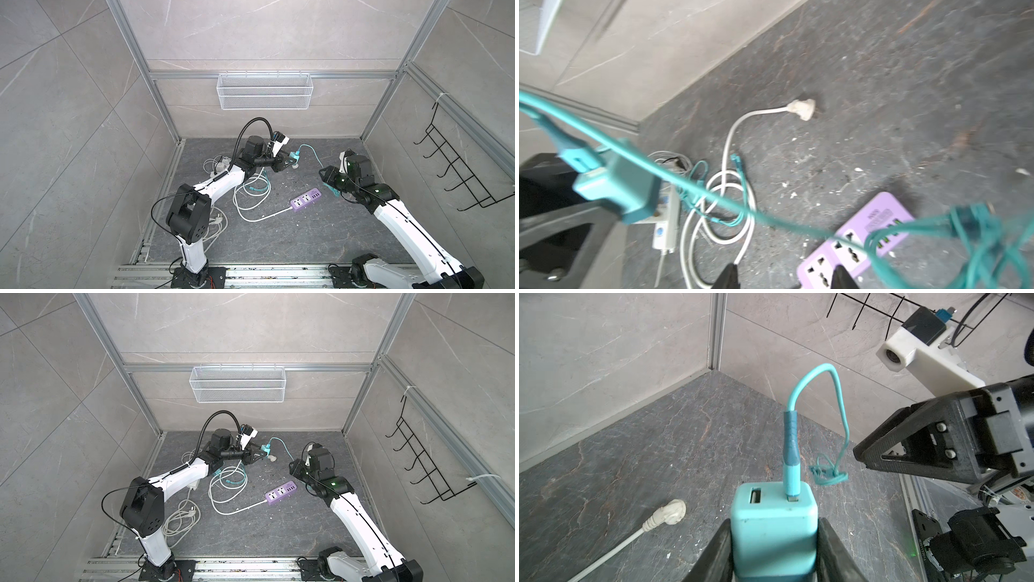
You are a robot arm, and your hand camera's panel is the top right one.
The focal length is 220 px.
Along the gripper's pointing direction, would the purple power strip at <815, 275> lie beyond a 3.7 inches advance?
Yes
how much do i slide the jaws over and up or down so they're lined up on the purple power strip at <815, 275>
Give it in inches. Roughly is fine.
Right by 2 inches, down by 7 inches
